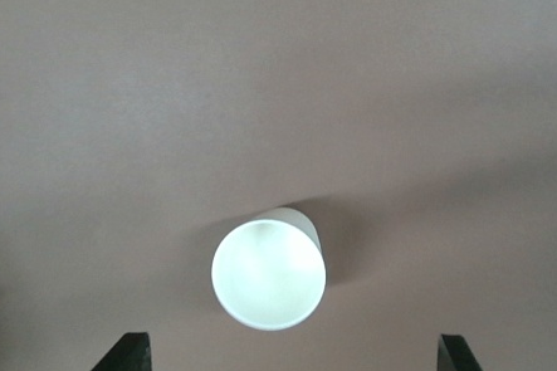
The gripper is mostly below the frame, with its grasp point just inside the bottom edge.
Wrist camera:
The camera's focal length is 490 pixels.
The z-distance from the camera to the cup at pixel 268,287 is 14.2 inches.
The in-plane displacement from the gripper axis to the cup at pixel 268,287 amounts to 1.2 inches left and 1.5 inches down.
